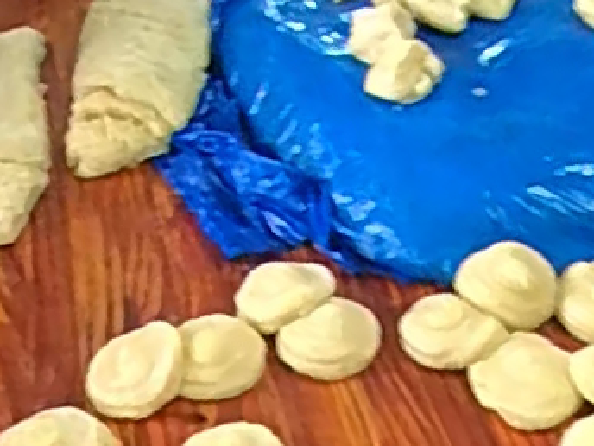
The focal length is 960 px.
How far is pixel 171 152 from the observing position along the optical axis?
1002 millimetres

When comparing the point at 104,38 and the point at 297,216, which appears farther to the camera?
the point at 104,38

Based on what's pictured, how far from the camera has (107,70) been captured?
1025 millimetres

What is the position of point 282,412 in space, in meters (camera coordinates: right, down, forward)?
(-0.011, 0.145, 0.750)

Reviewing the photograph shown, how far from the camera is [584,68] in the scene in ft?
3.220

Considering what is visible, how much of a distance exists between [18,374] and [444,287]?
0.362m

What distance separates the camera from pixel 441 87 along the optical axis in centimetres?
94.9

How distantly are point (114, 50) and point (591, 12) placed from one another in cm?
51.6

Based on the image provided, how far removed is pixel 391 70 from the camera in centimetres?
95.1

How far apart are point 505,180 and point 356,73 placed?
21.7 cm

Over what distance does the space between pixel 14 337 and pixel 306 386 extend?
25.3 cm

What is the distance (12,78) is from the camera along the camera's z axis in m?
1.103

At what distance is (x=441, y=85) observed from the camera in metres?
0.950

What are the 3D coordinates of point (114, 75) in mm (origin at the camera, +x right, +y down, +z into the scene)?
(-193, -156, 1020)

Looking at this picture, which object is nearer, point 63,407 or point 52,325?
point 63,407

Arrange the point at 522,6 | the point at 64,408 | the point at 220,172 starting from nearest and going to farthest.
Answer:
the point at 64,408, the point at 220,172, the point at 522,6

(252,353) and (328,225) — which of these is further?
(328,225)

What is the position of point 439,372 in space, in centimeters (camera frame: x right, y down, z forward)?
(11.4, 11.9, 77.5)

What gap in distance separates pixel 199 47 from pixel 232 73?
0.047 m

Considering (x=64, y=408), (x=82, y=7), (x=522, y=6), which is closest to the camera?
(x=64, y=408)

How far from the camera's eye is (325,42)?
40.68 inches

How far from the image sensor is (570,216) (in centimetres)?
84.9

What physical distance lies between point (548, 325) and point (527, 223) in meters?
0.092
